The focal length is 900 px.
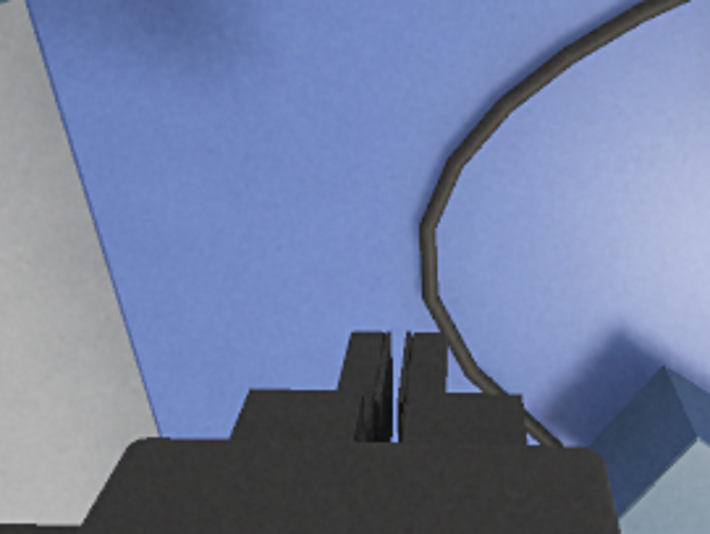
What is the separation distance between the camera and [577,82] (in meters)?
0.227

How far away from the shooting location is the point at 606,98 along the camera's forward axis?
0.748ft

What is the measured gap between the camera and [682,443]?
0.750 ft

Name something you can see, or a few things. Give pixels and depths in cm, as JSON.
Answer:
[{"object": "block", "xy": [690, 467], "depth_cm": 22.8}]

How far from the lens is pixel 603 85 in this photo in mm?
227
